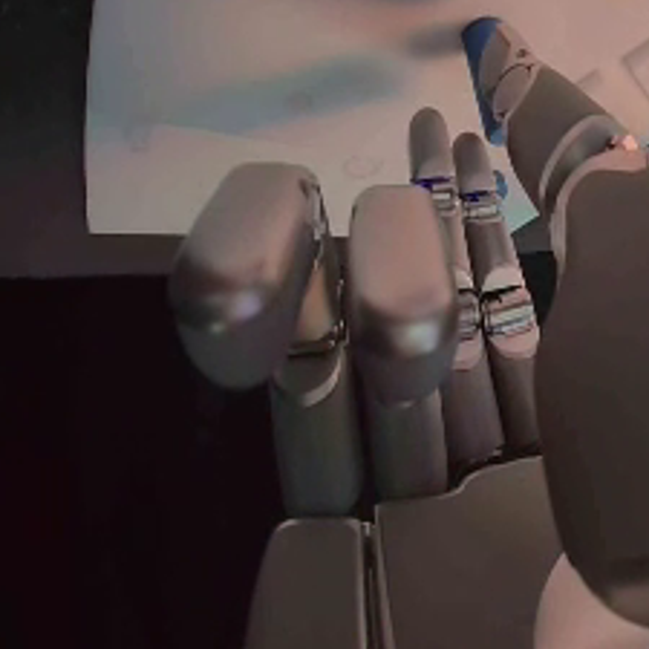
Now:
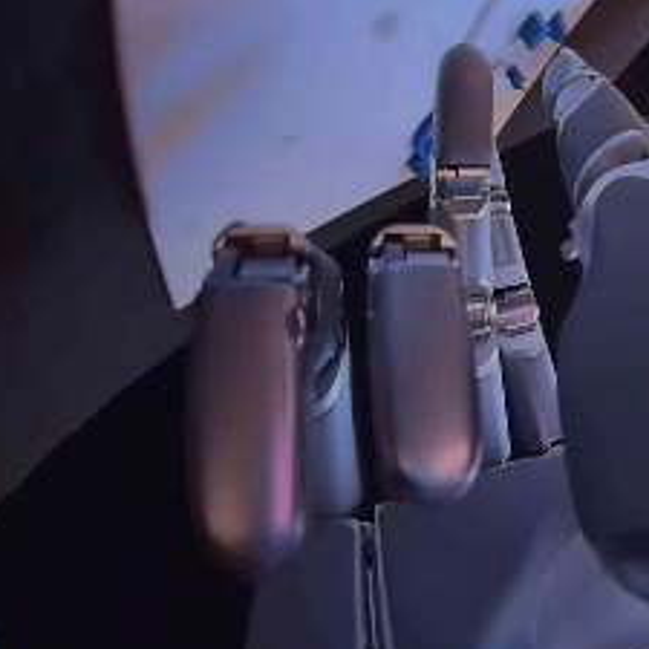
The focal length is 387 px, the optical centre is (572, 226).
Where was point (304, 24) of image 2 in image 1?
out of view
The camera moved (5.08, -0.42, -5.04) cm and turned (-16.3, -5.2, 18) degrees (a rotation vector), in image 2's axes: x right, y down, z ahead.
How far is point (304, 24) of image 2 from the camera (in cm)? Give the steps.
In image 1: out of view, so can't triangulate
Estimated depth ≈ 14.0 cm
